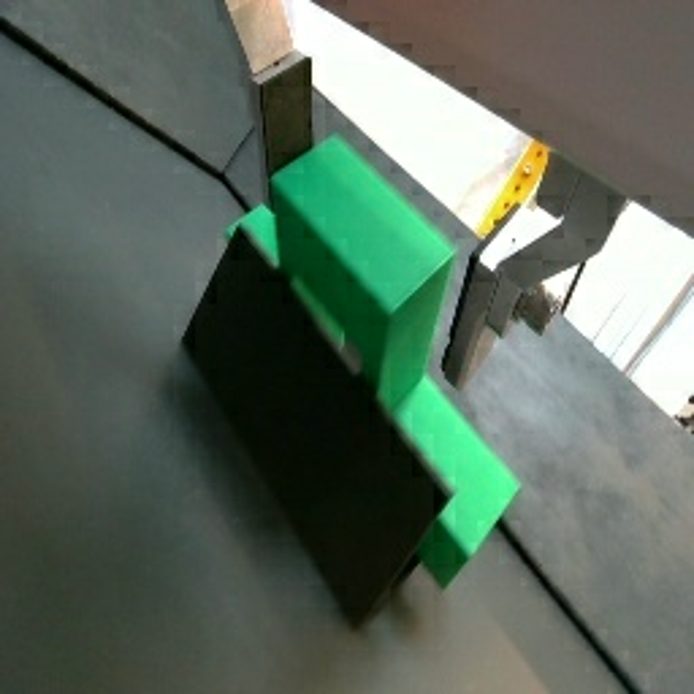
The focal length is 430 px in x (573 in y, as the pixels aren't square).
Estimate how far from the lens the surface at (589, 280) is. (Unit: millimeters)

Roughly 510 millimeters.

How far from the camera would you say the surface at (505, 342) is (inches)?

Roughly 16.7 inches.

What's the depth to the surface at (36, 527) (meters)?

Roughly 0.094 meters.

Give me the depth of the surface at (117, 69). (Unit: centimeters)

Roughly 38.6 centimeters.

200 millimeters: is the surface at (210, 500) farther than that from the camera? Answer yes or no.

No.

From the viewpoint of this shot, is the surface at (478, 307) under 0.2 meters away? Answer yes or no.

Yes.

